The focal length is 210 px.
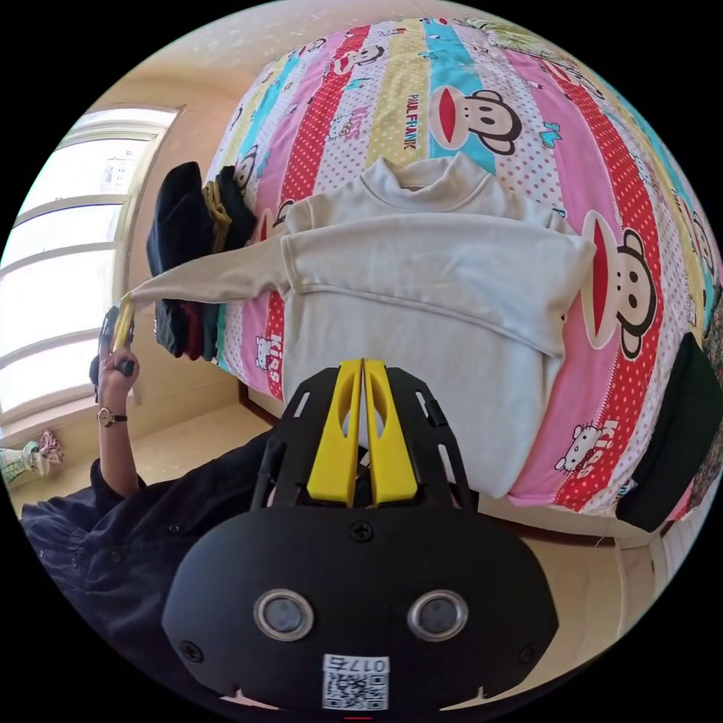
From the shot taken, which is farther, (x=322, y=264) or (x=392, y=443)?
(x=322, y=264)

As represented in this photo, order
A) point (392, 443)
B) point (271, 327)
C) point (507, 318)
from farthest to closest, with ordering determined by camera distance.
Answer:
point (271, 327) → point (507, 318) → point (392, 443)

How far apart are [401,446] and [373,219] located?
1.007 feet

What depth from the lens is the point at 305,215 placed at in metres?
0.305

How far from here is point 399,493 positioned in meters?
0.059

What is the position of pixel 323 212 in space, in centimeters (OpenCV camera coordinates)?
(-6.3, -26.6, 30.1)

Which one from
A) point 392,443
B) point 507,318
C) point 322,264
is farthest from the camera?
point 322,264

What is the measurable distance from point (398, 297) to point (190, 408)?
162.2cm

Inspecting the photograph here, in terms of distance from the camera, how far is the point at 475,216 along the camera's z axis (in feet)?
0.667

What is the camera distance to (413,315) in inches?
11.23

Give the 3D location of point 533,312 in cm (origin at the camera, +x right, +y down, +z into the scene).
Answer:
(20.5, -6.5, 19.4)

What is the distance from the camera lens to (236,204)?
0.394m

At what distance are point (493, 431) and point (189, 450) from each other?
1524 millimetres

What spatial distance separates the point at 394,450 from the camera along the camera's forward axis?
0.071 meters

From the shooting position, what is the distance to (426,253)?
9.75 inches

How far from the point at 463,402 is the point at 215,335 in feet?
2.241

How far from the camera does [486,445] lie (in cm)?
26.2

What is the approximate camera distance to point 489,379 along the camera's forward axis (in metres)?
0.252

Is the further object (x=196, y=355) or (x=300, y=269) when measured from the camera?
(x=196, y=355)

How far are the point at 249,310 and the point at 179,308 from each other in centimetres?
23.8

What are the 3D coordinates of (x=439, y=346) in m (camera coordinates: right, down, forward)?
(0.109, -0.030, 0.277)

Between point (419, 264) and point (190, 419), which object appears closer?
point (419, 264)

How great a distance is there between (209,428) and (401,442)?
161.5 cm
